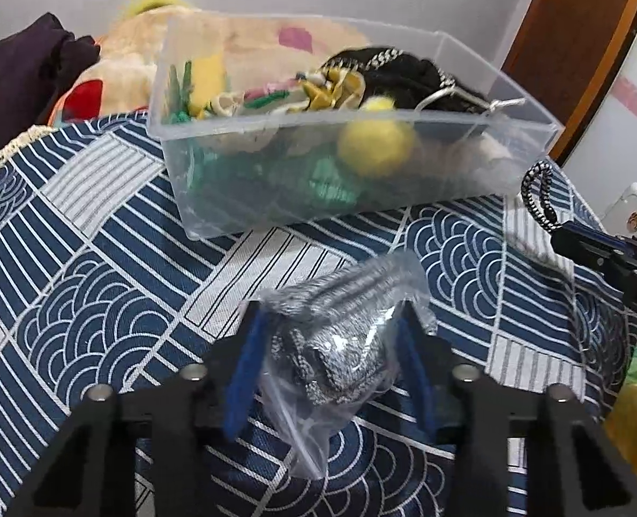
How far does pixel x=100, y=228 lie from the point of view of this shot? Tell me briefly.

Pixel x=100, y=228 lies at roughly 15.7 cm from the camera.

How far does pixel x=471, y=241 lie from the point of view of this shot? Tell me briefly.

Pixel x=471, y=241 lies at roughly 19.6 cm from the camera.

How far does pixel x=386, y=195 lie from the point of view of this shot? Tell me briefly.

Pixel x=386, y=195 lies at roughly 18.5 cm from the camera.

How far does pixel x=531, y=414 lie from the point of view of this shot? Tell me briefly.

Pixel x=531, y=414 lies at roughly 6.4 cm from the camera.

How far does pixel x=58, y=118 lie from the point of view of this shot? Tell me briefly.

Pixel x=58, y=118 lies at roughly 37.4 cm from the camera.

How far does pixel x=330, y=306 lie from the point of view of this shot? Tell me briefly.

Pixel x=330, y=306 lies at roughly 12.4 cm from the camera.

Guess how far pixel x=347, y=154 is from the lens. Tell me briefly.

The distance between the lens and pixel x=347, y=154 is 14.5 cm.

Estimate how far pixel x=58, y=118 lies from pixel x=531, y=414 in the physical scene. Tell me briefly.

A straight line from pixel x=531, y=414 to pixel x=58, y=118 would be 62.6 cm long.

